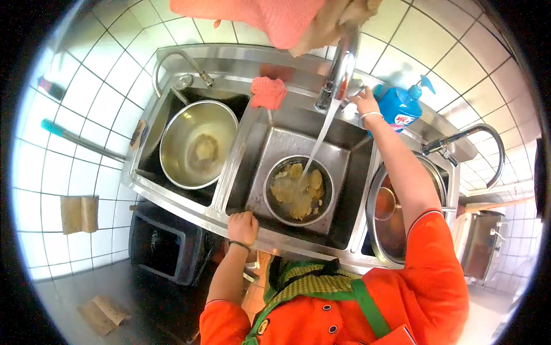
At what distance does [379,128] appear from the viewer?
12.48 inches

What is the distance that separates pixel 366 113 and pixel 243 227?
0.42 meters

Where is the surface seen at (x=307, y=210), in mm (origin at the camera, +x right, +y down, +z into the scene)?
(106, 126, 689)

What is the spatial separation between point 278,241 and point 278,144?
44.4cm

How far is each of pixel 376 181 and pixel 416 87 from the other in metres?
0.31

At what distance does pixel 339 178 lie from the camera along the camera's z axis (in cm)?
74.4

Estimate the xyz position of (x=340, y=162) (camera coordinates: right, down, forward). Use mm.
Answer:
(267, -70, 753)

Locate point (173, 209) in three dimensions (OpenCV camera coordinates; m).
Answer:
(-0.371, 0.106, 0.517)

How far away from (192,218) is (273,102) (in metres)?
0.47

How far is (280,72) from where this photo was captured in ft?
1.67

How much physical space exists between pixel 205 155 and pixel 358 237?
718mm

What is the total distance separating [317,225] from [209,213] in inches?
17.72

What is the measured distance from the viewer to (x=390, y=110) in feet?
1.31

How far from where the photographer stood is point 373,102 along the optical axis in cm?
34.9

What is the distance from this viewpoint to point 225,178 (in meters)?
0.53

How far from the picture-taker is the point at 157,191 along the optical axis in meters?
0.52

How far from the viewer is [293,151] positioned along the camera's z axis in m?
0.78

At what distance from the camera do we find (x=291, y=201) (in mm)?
701
